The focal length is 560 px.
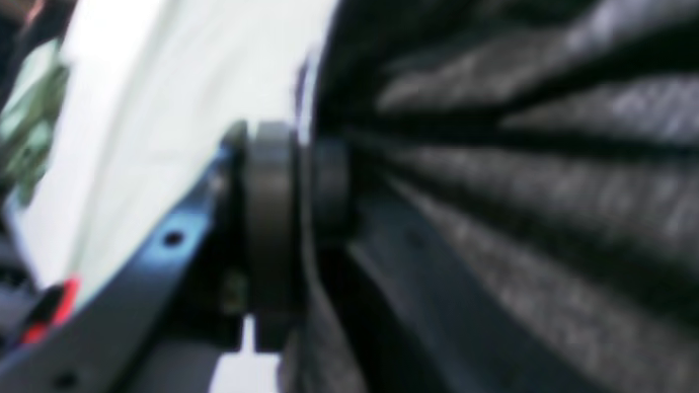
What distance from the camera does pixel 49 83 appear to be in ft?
3.450

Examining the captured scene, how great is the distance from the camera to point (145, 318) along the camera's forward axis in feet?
0.214

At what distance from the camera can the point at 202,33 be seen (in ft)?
1.588

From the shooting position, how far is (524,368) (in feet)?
0.206

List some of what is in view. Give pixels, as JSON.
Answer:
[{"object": "T-shirt", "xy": [652, 179]}]

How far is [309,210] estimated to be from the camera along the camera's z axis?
9.2 cm

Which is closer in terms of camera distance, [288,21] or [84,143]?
[288,21]

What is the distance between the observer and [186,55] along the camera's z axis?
1.625ft

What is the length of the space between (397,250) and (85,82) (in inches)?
34.66

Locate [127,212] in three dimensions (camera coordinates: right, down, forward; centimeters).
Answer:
(-20.1, 1.4, 48.2)

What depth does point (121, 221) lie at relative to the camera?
0.489 metres

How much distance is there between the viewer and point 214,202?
9.1 cm

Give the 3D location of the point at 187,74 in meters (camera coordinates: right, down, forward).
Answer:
(-0.143, -0.108, 0.477)

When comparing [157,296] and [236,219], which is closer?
[157,296]

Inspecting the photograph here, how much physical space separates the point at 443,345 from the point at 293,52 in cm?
29.8

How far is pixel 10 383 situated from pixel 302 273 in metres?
0.050

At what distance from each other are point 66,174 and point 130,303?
75.4 centimetres
